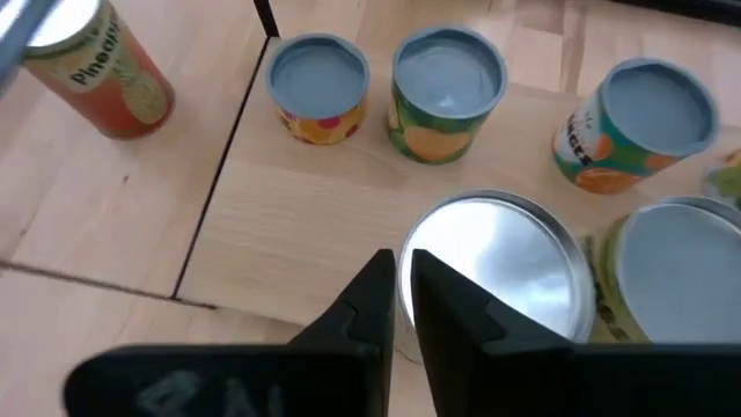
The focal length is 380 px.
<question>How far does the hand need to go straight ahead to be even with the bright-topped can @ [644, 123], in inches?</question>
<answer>5 inches</answer>
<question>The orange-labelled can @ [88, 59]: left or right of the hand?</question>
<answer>left</answer>
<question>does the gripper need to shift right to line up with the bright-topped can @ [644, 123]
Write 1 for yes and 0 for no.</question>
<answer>1</answer>
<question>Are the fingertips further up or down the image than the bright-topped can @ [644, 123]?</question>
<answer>down</answer>
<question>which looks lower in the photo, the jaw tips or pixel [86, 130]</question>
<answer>the jaw tips</answer>
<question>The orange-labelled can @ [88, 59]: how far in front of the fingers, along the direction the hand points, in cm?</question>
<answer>15 centimetres</answer>
